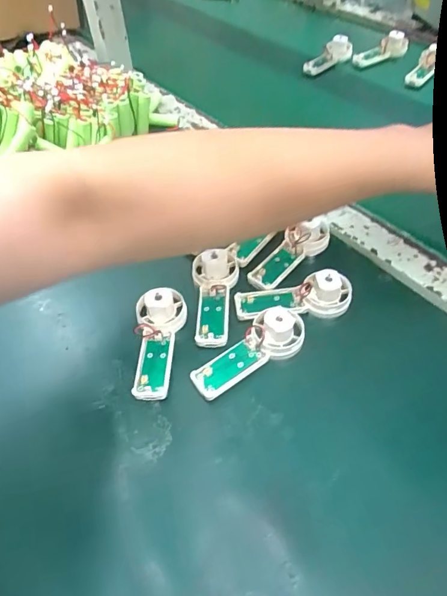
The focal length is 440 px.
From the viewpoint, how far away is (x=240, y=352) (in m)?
0.330

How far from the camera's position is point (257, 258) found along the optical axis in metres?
0.396

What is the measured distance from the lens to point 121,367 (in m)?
0.397

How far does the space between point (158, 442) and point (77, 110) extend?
15.04 inches

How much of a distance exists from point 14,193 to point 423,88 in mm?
621

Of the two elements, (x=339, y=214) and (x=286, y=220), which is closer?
(x=286, y=220)

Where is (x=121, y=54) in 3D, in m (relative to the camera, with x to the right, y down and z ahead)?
(-0.160, -0.379, 0.691)

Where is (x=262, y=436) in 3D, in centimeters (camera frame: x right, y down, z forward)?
(2.7, 9.5, 30.4)

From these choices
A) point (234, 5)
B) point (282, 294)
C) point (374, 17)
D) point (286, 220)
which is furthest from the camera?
point (234, 5)

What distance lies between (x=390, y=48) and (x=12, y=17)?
70.8 centimetres

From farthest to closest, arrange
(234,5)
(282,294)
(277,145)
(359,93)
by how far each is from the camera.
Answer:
(234,5) → (359,93) → (282,294) → (277,145)

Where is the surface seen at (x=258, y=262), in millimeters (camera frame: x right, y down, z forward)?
(31, -31, 392)

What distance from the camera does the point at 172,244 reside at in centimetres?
30.9

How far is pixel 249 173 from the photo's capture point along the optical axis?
300mm

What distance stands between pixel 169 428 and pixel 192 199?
15.8 cm

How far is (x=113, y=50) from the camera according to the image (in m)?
0.674

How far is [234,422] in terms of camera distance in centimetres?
30.7

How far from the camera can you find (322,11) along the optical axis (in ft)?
2.784

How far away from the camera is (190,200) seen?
0.971 ft

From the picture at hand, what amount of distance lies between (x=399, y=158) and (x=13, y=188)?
251 millimetres

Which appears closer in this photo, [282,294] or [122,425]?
[122,425]

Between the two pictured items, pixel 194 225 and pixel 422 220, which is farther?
pixel 422 220

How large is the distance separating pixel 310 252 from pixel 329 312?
70mm
